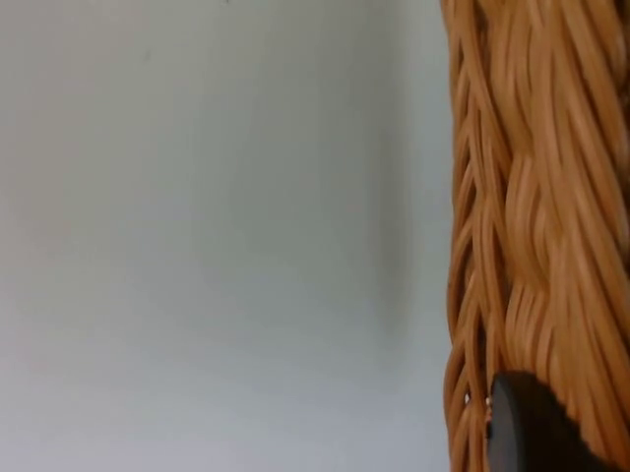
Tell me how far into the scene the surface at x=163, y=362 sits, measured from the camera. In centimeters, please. 29.7 centimeters
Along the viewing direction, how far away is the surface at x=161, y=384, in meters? 0.297 meters
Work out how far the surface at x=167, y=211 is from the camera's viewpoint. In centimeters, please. 29.4 centimeters
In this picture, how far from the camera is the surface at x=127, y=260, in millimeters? 287 millimeters
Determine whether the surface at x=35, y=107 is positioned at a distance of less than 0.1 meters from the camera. No
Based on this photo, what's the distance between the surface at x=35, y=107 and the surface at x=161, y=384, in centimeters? 14.0 centimeters
